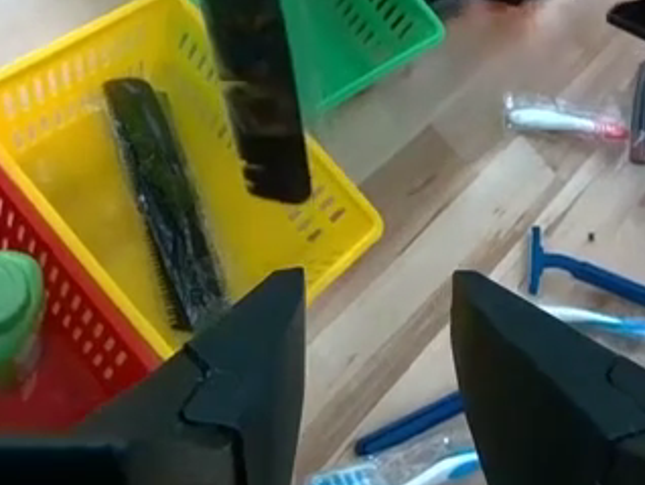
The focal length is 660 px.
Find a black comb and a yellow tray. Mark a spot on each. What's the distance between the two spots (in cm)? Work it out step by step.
Black comb: pixel (165, 197), depth ≈ 31.4 cm
Yellow tray: pixel (31, 106), depth ≈ 29.0 cm
Offset in the image plane ≈ 6.8 cm
Depth offset = 31.4 − 29.0 = 2.4 cm
Total distance = √(offset in the image plane² + depth offset²) = √(6.8² + 2.4²) = 7.2 cm
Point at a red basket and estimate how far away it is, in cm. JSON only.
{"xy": [98, 358], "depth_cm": 27.4}
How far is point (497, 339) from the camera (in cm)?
8.3
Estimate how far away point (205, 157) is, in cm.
34.4
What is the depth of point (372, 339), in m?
0.34
